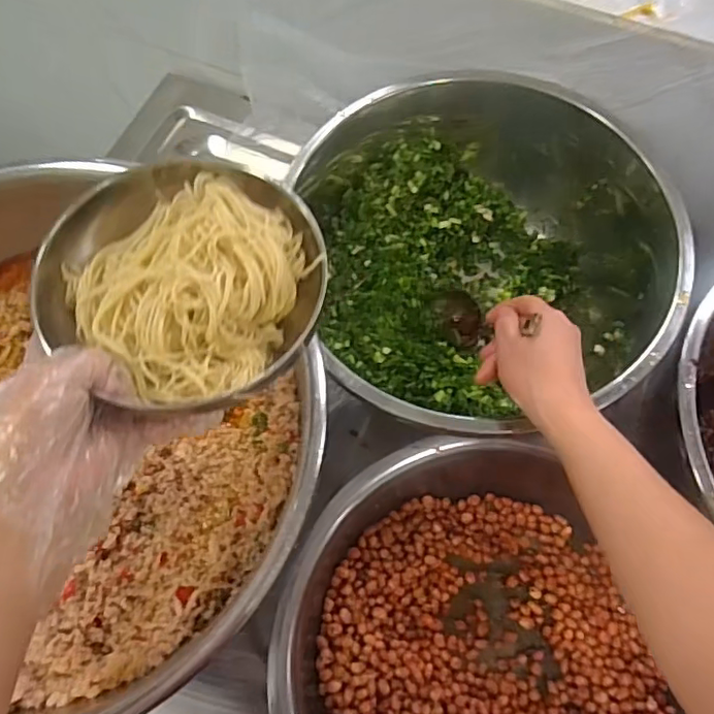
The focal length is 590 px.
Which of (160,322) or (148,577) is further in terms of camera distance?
(148,577)

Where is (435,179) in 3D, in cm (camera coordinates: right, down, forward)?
(8.5, -19.2, 63.9)

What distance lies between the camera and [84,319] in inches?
14.00

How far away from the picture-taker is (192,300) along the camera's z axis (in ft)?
1.120

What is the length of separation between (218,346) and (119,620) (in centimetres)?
25.7

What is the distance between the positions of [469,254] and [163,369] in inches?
16.51

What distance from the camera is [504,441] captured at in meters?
0.494

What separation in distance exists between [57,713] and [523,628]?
37.9 centimetres

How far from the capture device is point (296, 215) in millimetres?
390

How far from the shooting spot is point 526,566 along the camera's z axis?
0.558 m

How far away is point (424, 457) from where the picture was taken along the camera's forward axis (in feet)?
1.660

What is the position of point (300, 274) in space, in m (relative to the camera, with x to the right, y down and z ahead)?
(-0.037, -0.054, 0.386)

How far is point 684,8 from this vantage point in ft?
1.608

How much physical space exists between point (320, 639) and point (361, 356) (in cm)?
24.9

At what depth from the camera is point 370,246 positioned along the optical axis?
2.092ft

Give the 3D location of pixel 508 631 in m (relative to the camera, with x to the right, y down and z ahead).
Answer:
(0.138, 0.250, 0.538)

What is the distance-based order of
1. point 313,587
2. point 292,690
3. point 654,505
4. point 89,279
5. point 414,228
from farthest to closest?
point 414,228 → point 313,587 → point 292,690 → point 89,279 → point 654,505

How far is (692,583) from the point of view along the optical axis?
30.5 cm

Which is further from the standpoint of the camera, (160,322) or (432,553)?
(432,553)

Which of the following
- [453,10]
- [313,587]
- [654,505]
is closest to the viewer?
[654,505]

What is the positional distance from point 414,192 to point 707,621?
1.553ft

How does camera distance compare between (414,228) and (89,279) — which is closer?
(89,279)

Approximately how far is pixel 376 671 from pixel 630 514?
0.895 feet
